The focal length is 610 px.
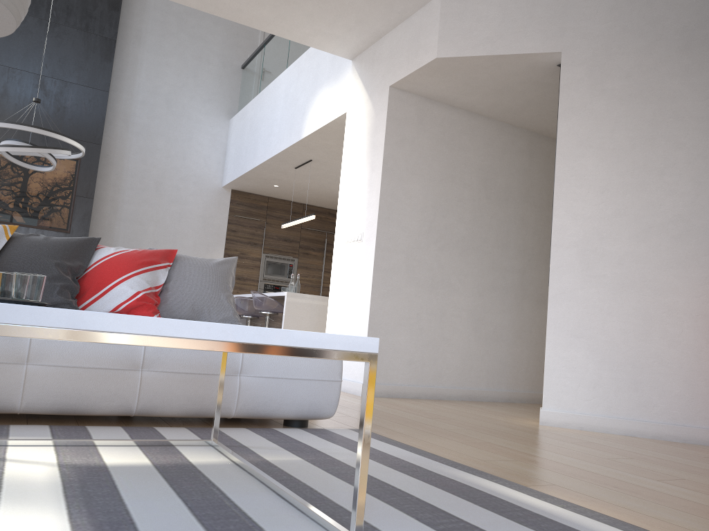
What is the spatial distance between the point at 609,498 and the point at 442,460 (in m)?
0.59

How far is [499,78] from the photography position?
468cm

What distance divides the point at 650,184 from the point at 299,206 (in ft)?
21.4

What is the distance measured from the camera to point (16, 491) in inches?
56.6

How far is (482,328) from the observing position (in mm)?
5316

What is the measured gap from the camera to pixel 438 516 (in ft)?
5.10

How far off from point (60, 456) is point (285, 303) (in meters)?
4.53

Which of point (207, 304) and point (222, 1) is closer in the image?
point (207, 304)

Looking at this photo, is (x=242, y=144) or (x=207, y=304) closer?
(x=207, y=304)

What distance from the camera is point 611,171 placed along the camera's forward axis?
13.1 ft

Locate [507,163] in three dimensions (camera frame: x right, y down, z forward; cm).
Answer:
(138, -93, 557)

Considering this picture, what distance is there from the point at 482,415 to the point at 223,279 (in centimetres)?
200

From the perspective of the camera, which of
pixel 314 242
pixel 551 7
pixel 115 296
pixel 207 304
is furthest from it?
pixel 314 242

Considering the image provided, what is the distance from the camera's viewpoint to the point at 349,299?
5.11m

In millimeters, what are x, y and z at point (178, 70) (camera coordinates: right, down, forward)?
(-2579, -2874, 9020)

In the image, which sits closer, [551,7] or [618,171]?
[618,171]

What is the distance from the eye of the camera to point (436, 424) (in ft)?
11.3

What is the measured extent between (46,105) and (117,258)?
5.84 meters

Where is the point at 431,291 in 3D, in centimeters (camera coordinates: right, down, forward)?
(63, 21, 508)

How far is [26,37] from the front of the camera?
781cm

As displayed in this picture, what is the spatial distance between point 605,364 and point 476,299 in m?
1.59

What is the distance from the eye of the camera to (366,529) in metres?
1.40

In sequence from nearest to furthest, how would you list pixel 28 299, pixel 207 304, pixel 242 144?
1. pixel 28 299
2. pixel 207 304
3. pixel 242 144
